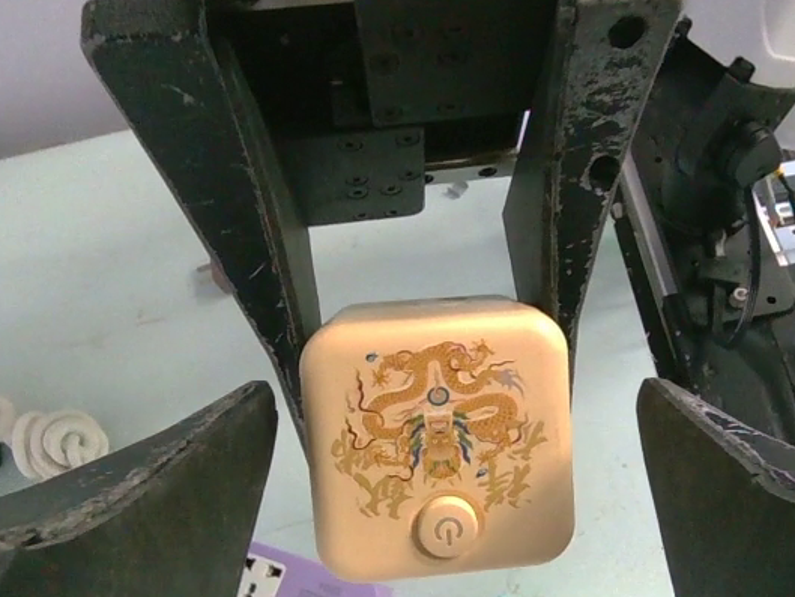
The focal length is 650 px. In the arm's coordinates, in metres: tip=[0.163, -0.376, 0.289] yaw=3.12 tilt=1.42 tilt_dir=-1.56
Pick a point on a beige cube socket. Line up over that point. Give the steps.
Beige cube socket: at (436, 400)
Where the gripper would land: (455, 395)
Offset right in the image ≈ -0.001 m
Offset up in the image ≈ -0.007 m
Image right, in the arm's axes = (cos(yaw), sin(yaw)) = (cos(3.12), sin(3.12)) = (-1.000, 0.022)
Image up, in the arm's axes = (-sin(yaw), cos(yaw)) = (-0.022, -1.000)
Move = offset right × image right + offset up × image up = -0.001 × (-1.000, 0.022) + (-0.007) × (-0.022, -1.000) = (0.001, 0.007) m
Target = tip + move = (0.163, -0.376) + (0.001, 0.007) = (0.164, -0.369) m
Distance to move = √(0.001² + 0.007²) = 0.007 m
Lined up already (within 0.02 m)? 0.007 < 0.02, so yes
